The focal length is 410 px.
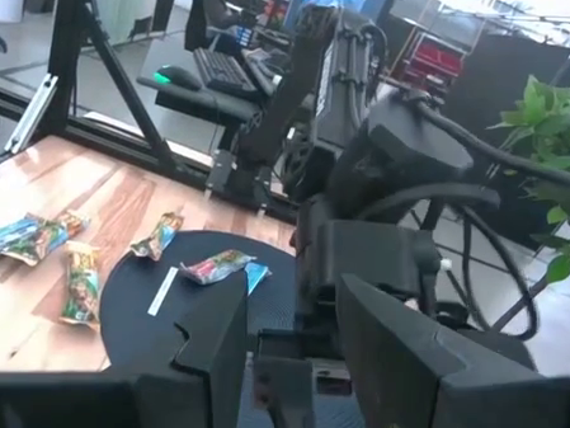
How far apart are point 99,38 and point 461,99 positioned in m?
4.29

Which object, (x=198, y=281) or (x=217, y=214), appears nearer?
(x=198, y=281)

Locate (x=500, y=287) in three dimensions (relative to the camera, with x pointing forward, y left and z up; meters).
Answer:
(3.344, -1.685, -0.579)

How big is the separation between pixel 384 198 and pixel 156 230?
39.9 centimetres

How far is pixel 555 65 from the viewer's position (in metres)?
3.66

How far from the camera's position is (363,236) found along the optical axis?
0.21m

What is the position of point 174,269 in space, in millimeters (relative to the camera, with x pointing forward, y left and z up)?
(543, 148, -75)

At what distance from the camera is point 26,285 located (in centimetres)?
42.5

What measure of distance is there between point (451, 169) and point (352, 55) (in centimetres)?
21.3

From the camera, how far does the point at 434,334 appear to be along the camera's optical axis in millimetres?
73

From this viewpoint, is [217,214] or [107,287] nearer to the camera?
[107,287]

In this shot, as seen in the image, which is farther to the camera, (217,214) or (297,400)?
(217,214)

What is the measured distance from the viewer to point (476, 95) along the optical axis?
4163 mm

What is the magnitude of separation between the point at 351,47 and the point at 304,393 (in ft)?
1.07

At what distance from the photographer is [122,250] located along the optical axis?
1.754 ft

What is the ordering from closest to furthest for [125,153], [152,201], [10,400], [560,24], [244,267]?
[10,400] → [244,267] → [152,201] → [125,153] → [560,24]

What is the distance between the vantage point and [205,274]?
0.54 metres

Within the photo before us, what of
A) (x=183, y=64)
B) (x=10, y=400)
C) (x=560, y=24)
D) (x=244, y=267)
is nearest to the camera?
(x=10, y=400)

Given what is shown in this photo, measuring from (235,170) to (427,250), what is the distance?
1.954ft

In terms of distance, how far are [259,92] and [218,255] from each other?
720 millimetres

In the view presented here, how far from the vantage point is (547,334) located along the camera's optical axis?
2.84 m

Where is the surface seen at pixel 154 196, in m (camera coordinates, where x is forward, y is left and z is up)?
(0.683, 0.221, 0.030)

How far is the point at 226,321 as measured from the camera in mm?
75
